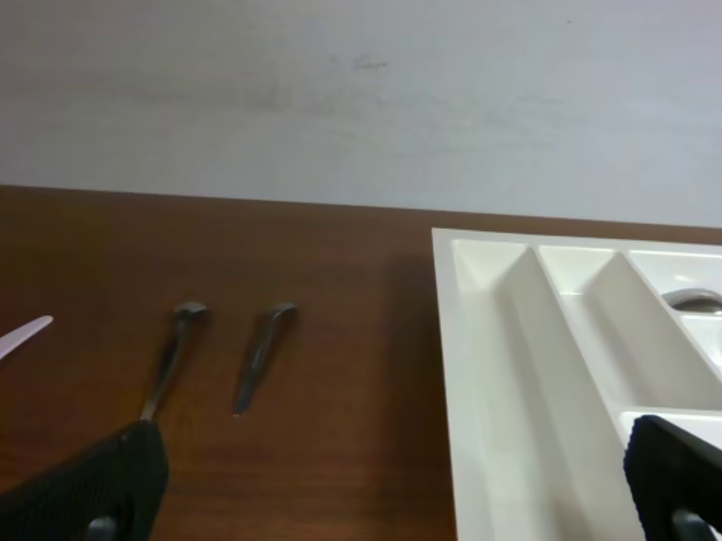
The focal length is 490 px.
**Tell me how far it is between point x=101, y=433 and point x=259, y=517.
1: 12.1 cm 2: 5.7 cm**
1

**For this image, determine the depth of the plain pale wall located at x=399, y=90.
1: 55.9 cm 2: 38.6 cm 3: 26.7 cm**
1

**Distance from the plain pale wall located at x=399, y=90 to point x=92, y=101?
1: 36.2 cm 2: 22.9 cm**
1

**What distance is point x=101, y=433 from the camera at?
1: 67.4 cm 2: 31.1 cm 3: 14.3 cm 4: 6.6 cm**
2

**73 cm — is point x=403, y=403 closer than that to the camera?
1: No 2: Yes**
2

